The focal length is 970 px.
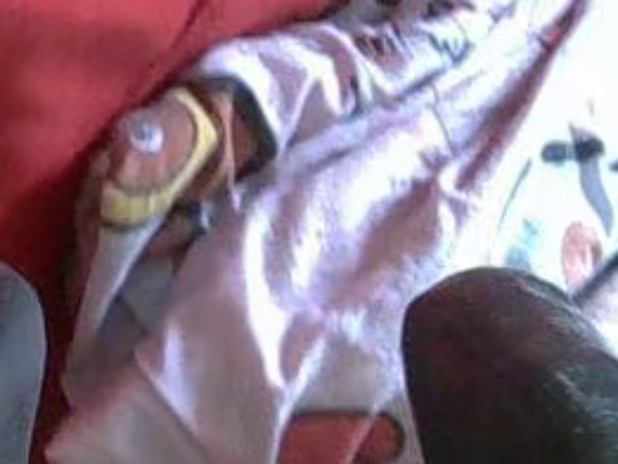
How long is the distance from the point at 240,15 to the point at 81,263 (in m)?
0.11

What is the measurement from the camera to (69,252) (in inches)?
14.44

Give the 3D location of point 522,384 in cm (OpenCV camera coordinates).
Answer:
(1.7, 1.3, 8.1)

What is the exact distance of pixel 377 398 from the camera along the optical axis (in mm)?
381

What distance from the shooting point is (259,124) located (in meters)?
0.39

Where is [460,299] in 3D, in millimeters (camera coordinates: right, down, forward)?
(14, 7, 96)

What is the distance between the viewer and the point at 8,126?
0.26 meters

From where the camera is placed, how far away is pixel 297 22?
40.5 cm

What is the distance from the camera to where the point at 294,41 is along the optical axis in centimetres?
39.8

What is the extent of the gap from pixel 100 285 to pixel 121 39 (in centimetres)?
12.2

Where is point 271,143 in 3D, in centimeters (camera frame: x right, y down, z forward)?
(-1.7, -3.6, 39.6)

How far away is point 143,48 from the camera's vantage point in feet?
0.95

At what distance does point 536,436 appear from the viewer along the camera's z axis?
0.08m

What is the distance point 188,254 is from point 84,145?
0.256 ft

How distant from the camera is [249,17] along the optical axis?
356 millimetres
